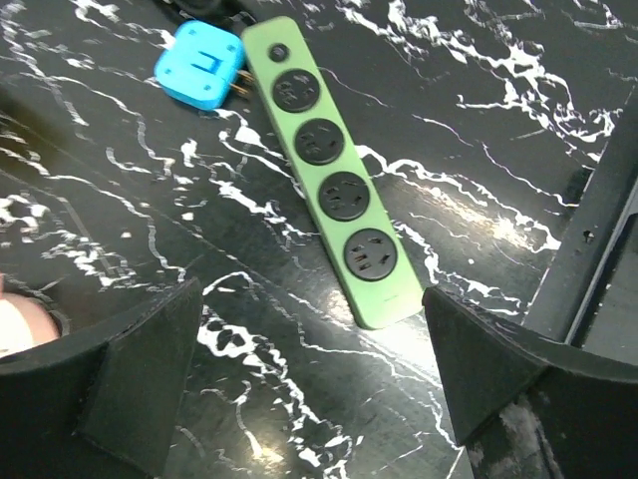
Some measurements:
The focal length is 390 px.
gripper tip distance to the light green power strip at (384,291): 118mm.
